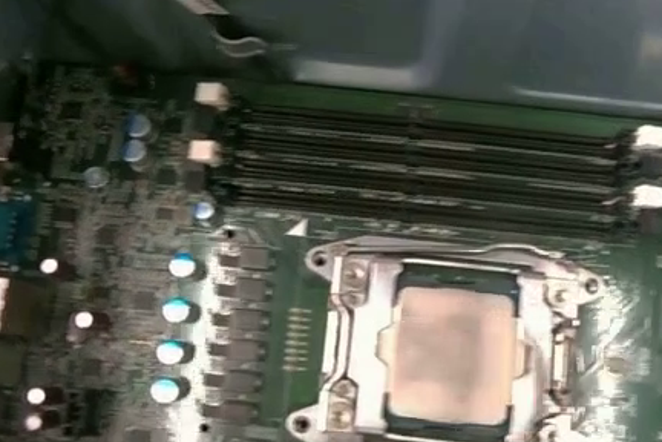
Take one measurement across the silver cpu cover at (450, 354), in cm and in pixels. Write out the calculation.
Real size ≈ 8.1 cm
Endpoints: (326, 342), (570, 367)
Size in the image = √((570 - 326)² + (367 - 342)²) = 245 px
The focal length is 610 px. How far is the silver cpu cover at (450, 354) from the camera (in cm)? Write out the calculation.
Distance = focal length · real size / size in the image = 610 · 8.1 / 245 = 20.2 cm
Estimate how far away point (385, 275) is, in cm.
20.3
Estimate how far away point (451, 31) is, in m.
0.18
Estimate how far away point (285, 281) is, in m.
0.21
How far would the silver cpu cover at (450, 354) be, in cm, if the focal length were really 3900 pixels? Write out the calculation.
Distance = focal length · real size / size in the image = 3900 · 8.1 / 245 = 128.9 cm
